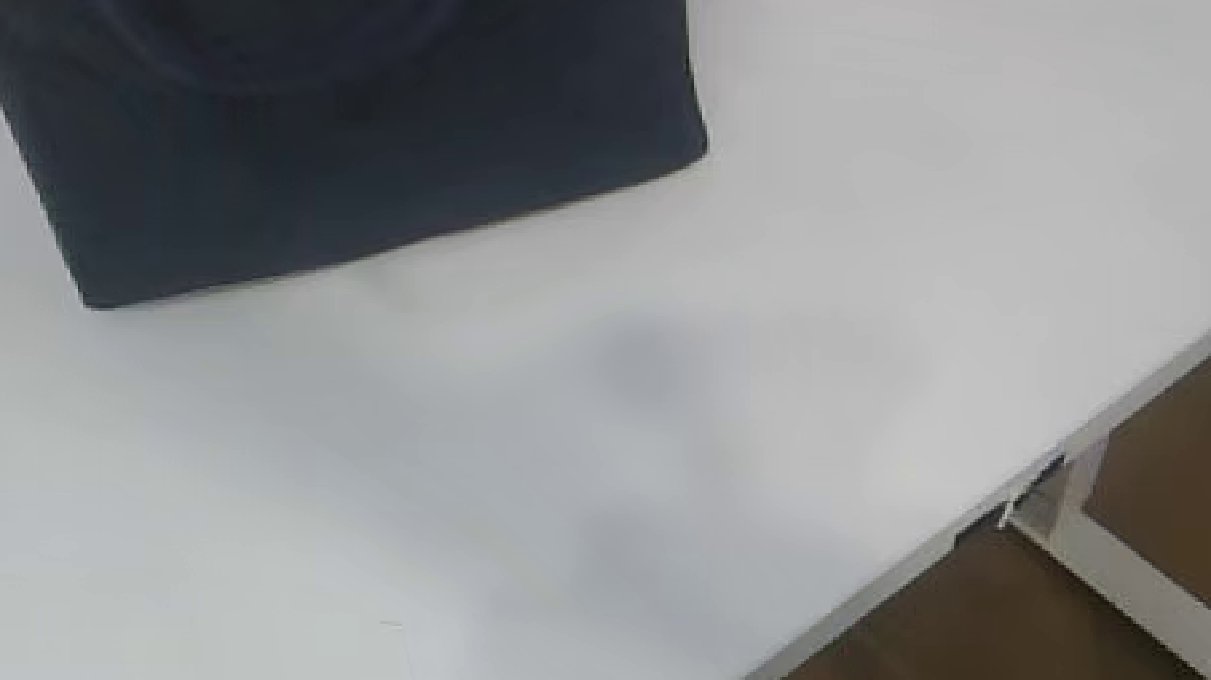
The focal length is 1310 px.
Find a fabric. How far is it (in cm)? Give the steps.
Location: (239, 103)
Edges: (6, 117), (697, 117)
Span in pixels = 697 - 6 = 691 px
Actual span ≈ 21.9 cm
Depth = focal length · actual span / span in pixels = 1310 · 21.9 / 691 = 41.5 cm
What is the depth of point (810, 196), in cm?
46.4
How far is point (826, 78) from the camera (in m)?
0.503
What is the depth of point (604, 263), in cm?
44.9
